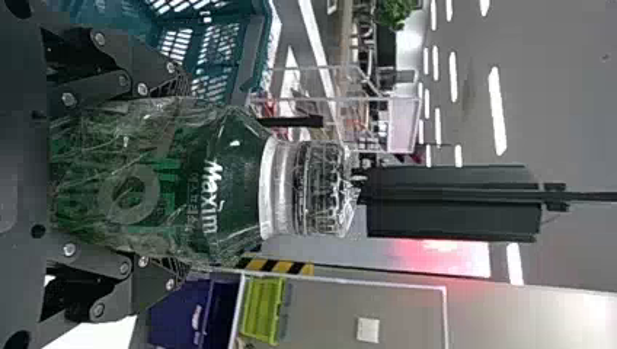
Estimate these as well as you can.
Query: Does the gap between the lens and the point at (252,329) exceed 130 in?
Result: No
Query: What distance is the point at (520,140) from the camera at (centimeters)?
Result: About 347.9 cm
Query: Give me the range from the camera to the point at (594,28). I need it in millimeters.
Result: About 2410 mm
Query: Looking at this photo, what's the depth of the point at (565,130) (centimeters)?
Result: About 265.0 cm
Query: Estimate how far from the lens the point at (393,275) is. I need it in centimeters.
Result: About 196.8 cm
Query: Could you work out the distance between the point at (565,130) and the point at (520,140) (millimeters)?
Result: About 845 mm
